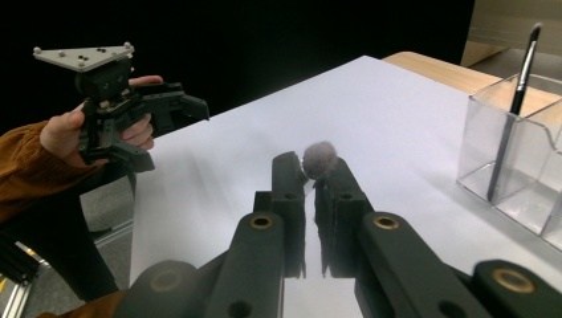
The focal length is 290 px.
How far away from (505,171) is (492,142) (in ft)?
0.087

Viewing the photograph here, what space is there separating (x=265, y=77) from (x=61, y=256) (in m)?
0.689

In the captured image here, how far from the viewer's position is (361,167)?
0.352 metres

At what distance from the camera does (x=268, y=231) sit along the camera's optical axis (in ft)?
0.222

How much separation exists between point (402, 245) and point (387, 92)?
0.456 metres

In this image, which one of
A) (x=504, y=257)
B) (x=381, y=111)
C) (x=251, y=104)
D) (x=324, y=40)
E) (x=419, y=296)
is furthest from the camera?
(x=324, y=40)

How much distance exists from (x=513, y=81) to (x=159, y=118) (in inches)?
14.66

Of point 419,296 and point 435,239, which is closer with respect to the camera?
point 419,296

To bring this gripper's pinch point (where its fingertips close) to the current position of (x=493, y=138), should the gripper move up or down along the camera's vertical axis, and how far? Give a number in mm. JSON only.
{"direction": "up", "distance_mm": 23}

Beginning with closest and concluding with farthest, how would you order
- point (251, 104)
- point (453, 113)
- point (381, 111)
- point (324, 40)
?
point (453, 113) → point (381, 111) → point (251, 104) → point (324, 40)

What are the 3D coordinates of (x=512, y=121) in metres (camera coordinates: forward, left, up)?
(0.213, -0.173, 0.027)

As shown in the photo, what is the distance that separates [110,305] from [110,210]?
54.04 inches

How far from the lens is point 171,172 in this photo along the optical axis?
1.464 feet

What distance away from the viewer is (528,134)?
0.675ft

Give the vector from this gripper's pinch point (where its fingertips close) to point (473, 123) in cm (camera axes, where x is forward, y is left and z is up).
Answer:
(13.4, -15.7, 3.6)

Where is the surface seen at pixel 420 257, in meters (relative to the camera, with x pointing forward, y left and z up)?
(0.057, -0.028, -0.020)

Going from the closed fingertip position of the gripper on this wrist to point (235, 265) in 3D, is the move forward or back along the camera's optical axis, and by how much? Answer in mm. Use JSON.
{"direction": "back", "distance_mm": 56}

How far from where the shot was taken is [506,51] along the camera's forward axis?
5.665 feet

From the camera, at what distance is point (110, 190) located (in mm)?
1749

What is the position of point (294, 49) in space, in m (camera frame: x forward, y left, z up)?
(0.907, -0.045, 0.342)

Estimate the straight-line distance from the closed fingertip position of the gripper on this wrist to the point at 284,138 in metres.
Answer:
0.332

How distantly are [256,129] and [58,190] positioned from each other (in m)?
0.291

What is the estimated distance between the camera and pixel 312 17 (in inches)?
34.51

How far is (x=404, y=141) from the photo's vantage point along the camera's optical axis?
0.369 meters

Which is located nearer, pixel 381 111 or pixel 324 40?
pixel 381 111

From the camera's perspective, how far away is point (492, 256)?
9.19 inches

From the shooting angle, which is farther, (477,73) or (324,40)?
(324,40)
